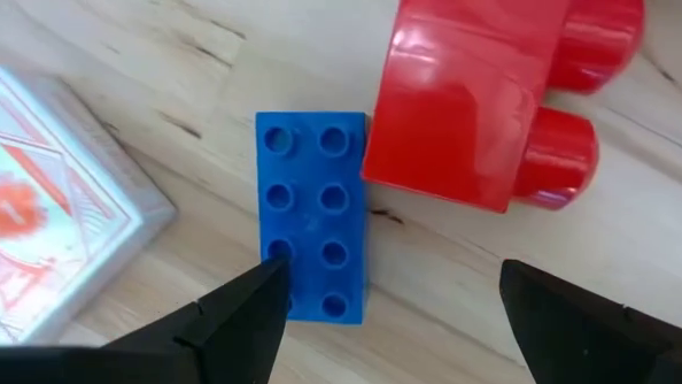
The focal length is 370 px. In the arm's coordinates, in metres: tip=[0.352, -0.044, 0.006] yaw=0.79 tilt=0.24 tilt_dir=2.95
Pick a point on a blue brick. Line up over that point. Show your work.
Blue brick: pixel (312, 224)
Going straight down, the gripper lands at: (399, 255)
Gap right in the image ≈ -0.025 m
Gap up in the image ≈ 0.014 m
Image right, in the arm's axes = (cos(yaw), sin(yaw)) = (cos(0.79), sin(0.79)) = (0.704, 0.710)
Image up, in the arm's axes = (-sin(yaw), cos(yaw)) = (-0.710, 0.704)
Move = gap right * image right + gap up * image up = -0.025 * (0.704, 0.710) + 0.014 * (-0.710, 0.704) = (-0.028, -0.008) m
Goal = tip + move = (0.352, -0.044) + (-0.028, -0.008) = (0.324, -0.052) m
Length of the move = sqrt((-0.028)^2 + (-0.008)^2) = 0.029 m
Lined up to begin with (within 0.02 m)? 0.029 >= 0.02, so no
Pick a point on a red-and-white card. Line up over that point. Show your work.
Red-and-white card: pixel (52, 230)
Going straight down, the gripper lands at: (399, 255)
Gap right in the image ≈ -0.110 m
Gap up in the image ≈ 0.009 m
Image right, in the arm's axes = (cos(yaw), sin(yaw)) = (cos(0.79), sin(0.79)) = (0.704, 0.710)
Image up, in the arm's axes = (-sin(yaw), cos(yaw)) = (-0.710, 0.704)
Move = gap right * image right + gap up * image up = -0.110 * (0.704, 0.710) + 0.009 * (-0.710, 0.704) = (-0.084, -0.072) m
Goal = tip + move = (0.352, -0.044) + (-0.084, -0.072) = (0.268, -0.116) m
Length of the move = sqrt((-0.084)^2 + (-0.072)^2) = 0.111 m
Lined up to begin with (within 0.02 m)? 0.111 >= 0.02, so no
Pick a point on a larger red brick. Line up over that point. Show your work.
Larger red brick: pixel (488, 98)
Going straight down, the gripper lands at: (399, 255)
Gap right in the image ≈ 0.020 m
Gap up in the image ≈ 0.047 m
Image right, in the arm's axes = (cos(yaw), sin(yaw)) = (cos(0.79), sin(0.79)) = (0.704, 0.710)
Image up, in the arm's axes = (-sin(yaw), cos(yaw)) = (-0.710, 0.704)
Move = gap right * image right + gap up * image up = 0.020 * (0.704, 0.710) + 0.047 * (-0.710, 0.704) = (-0.019, 0.047) m
Goal = tip + move = (0.352, -0.044) + (-0.019, 0.047) = (0.333, 0.003) m
Length of the move = sqrt((-0.019)^2 + 0.047^2) = 0.051 m
Lined up to begin with (within 0.02 m)? 0.051 >= 0.02, so no
